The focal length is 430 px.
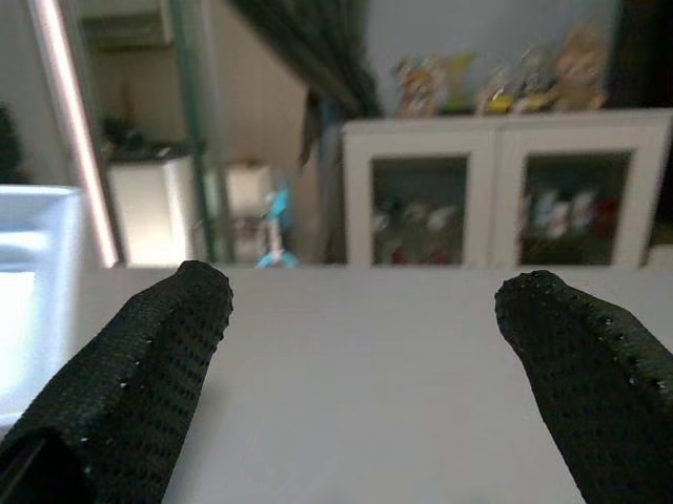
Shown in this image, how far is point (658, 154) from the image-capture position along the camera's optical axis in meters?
0.900

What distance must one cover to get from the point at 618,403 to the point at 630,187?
1066 millimetres

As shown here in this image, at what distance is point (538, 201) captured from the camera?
1.007 m

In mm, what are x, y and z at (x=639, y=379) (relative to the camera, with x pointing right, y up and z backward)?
(46, -19, -63)

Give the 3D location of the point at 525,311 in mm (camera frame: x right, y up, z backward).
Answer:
(43, -14, -95)

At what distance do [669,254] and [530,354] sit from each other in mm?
1118

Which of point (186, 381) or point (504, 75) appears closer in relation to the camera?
point (186, 381)

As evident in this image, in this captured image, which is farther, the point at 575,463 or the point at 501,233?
the point at 501,233

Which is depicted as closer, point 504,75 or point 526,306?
point 526,306

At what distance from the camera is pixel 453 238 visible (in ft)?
3.427

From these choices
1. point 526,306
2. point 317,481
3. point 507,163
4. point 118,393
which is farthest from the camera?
point 507,163

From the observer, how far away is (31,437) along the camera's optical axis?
5.5 centimetres

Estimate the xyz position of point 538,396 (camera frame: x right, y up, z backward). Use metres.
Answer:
(0.044, -0.031, -0.091)

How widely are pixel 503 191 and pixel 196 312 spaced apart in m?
1.001

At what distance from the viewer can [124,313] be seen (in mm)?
75

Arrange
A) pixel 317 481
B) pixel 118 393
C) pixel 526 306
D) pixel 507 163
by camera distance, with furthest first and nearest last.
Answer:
pixel 507 163, pixel 317 481, pixel 526 306, pixel 118 393

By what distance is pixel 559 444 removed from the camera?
8.3 cm

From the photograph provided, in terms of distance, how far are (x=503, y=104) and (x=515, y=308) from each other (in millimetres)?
1175

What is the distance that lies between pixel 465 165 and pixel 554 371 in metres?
0.952

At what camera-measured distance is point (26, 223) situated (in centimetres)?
22.6

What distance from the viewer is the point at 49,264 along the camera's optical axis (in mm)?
219

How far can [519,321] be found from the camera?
9.7 centimetres
